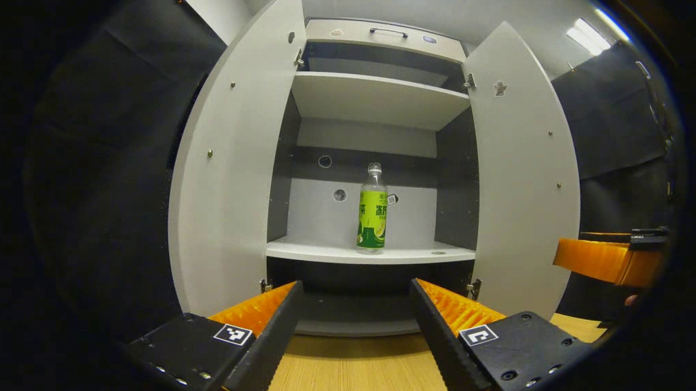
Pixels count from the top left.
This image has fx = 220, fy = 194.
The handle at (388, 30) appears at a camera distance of 18 in.
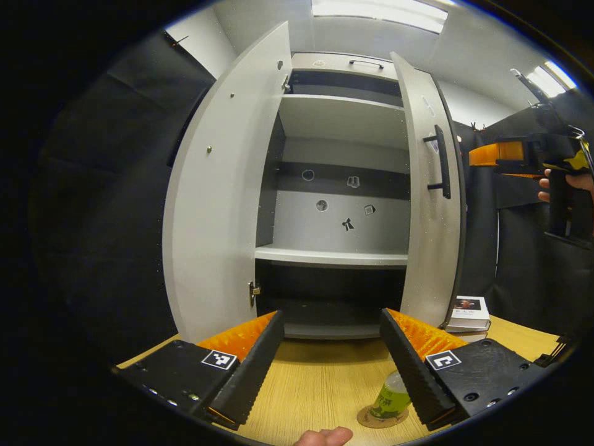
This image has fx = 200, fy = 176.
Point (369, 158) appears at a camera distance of 25 in.
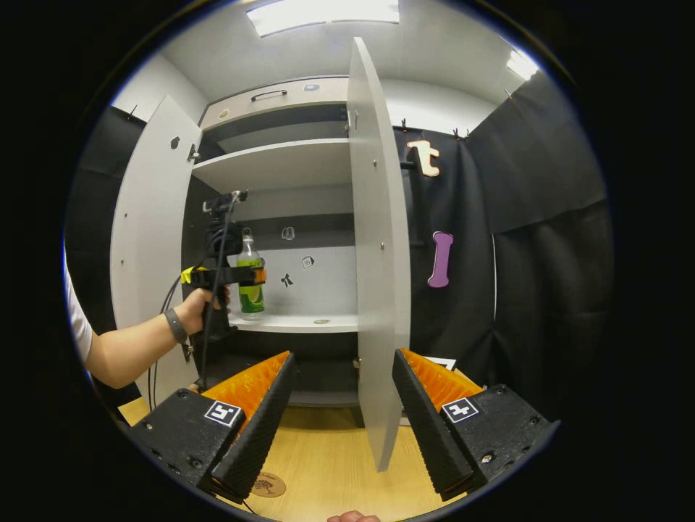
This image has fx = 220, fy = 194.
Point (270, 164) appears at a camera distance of 21 in.
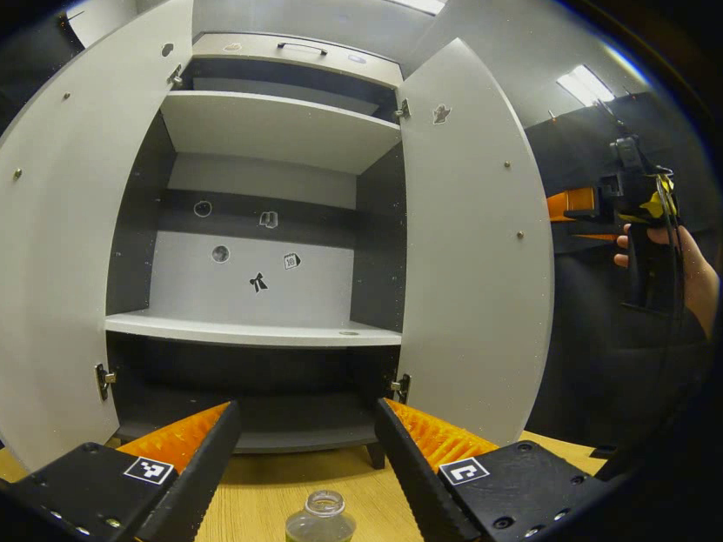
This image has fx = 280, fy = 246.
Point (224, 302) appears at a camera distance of 22 in.
